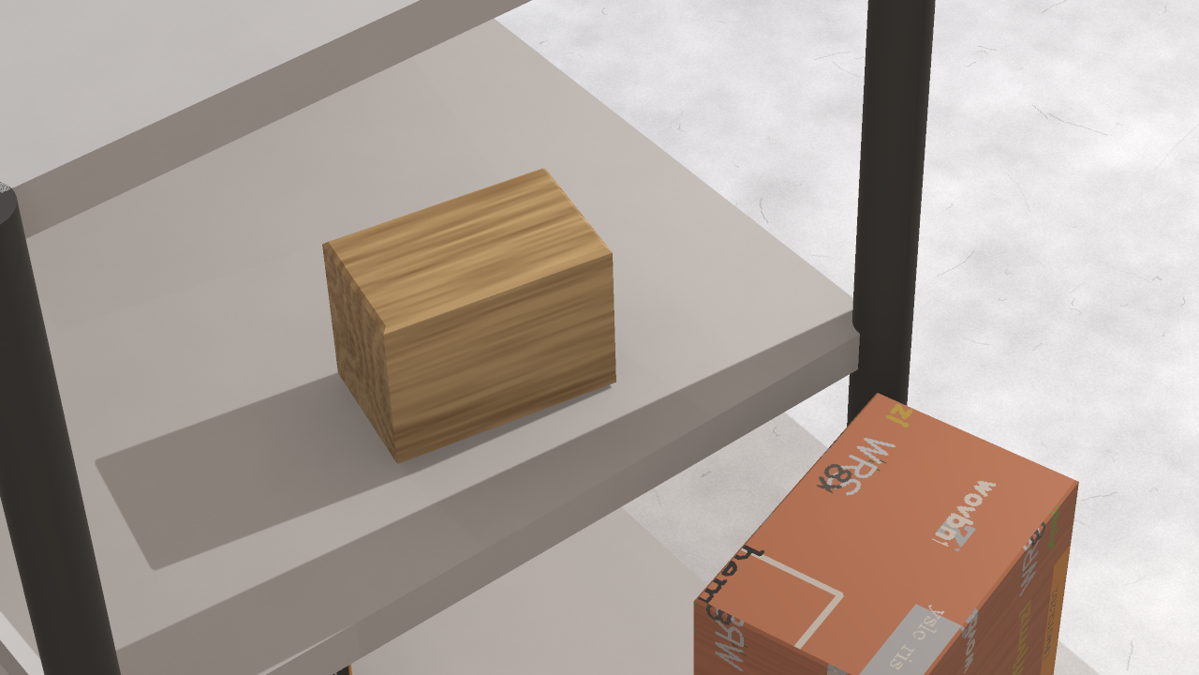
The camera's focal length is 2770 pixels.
Give me the range from the camera to the spot at 234,607. Roughly is fine. Write numbers in words.
=> Seventy-one centimetres
how far the spot at 551,293 from the block located at 471,313
Roughly is fine. Write numbers in words.
=> Two centimetres
So how far away from us is the spot at 551,293 in this picture? Roughly is fine. Write numbers in words.
=> Seventy-four centimetres
Which is closer to the camera if you compare the spot at 1028,363 and the block located at 471,313?
=> The block located at 471,313
